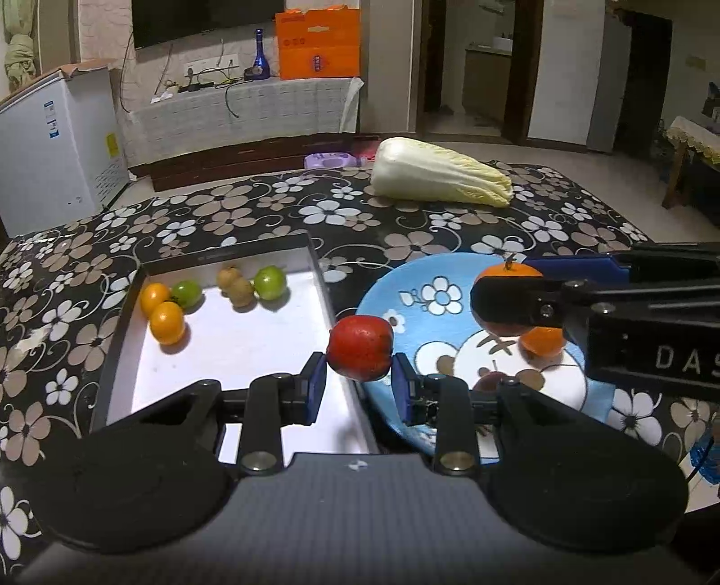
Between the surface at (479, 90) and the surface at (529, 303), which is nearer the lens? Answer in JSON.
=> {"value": "surface at (529, 303)"}
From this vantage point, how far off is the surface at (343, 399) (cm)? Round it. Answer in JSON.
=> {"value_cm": 22}
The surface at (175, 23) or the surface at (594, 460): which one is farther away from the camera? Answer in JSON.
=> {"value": "surface at (175, 23)"}
